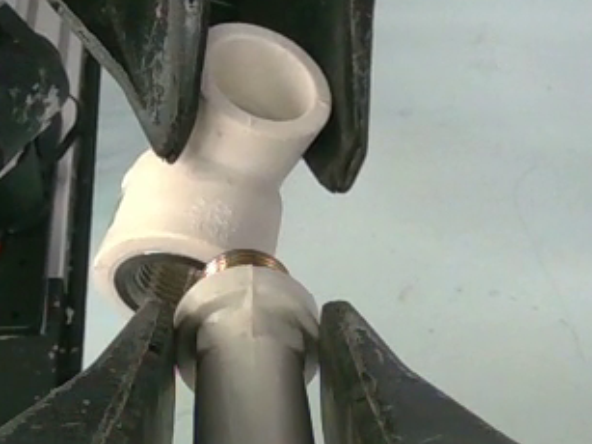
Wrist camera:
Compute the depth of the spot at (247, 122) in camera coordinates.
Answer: 6.7 inches
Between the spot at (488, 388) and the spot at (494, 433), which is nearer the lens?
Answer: the spot at (494, 433)
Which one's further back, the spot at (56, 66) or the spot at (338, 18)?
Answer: the spot at (56, 66)
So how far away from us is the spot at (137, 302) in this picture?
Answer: 6.9 inches
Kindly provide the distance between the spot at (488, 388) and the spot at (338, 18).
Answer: 14.6 inches
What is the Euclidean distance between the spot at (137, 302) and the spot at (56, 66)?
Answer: 13.3 inches
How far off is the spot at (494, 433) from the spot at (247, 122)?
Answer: 3.8 inches
